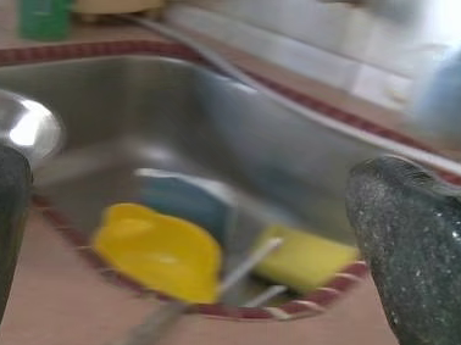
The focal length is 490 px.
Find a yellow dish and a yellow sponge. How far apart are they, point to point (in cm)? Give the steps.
Yellow dish: pixel (166, 252), depth ≈ 44.0 cm
Yellow sponge: pixel (307, 259), depth ≈ 46.8 cm
Difference across the image ≈ 13.7 cm
Depth difference = 46.8 - 44.0 = 2.8 cm
Distance = sqrt(difference across the image^2 + depth difference^2) = sqrt(13.7^2 + 2.8^2) = 14.0 cm
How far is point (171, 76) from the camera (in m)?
0.616
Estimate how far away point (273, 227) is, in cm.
51.6
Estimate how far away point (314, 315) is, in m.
0.226
